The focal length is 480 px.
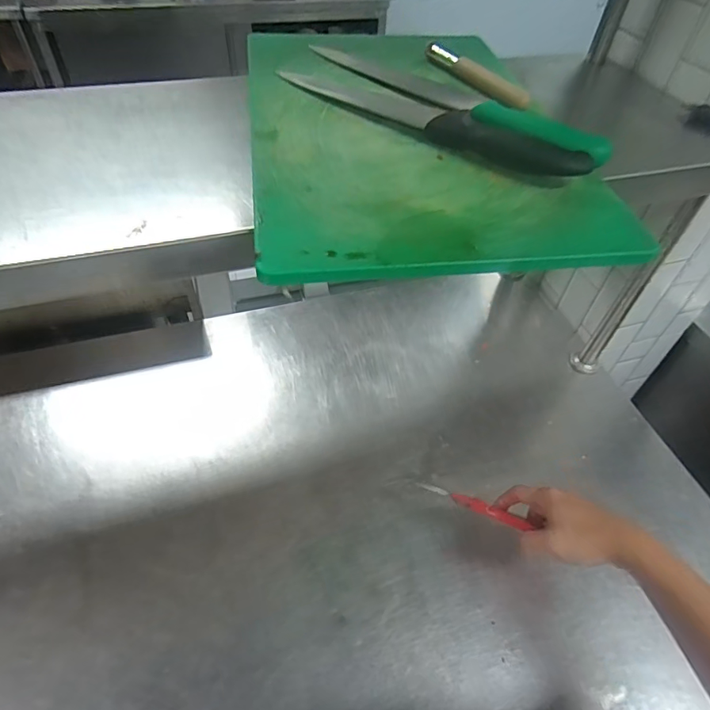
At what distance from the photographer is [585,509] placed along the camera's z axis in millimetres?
470

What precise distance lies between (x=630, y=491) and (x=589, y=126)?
0.550 meters

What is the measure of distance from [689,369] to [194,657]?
0.914 meters

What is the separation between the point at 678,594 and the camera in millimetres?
404

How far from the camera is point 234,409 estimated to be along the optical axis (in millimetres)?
728

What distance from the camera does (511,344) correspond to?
0.831m

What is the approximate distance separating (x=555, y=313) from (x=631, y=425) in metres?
0.257

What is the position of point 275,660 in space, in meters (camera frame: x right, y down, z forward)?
(-0.083, 0.320, 0.506)

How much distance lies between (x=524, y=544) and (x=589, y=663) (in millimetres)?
133

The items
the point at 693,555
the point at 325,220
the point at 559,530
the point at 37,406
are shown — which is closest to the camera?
the point at 325,220

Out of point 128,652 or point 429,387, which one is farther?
point 429,387

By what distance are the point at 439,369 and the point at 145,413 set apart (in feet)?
1.504

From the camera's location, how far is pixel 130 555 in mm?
569

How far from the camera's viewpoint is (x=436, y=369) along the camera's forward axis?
0.786 meters

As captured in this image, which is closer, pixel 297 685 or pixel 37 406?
pixel 297 685

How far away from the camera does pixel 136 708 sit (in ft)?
1.547

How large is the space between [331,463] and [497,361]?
0.335 metres

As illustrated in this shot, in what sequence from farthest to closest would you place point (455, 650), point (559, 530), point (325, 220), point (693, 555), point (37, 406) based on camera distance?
point (37, 406), point (693, 555), point (455, 650), point (559, 530), point (325, 220)

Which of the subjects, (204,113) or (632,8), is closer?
(204,113)

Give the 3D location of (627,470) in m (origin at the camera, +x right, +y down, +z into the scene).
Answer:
(0.398, 0.169, 0.707)

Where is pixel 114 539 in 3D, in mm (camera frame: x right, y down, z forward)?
(-289, 222, 582)

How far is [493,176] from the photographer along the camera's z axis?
1.405 ft

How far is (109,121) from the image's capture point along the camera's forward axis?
0.477m
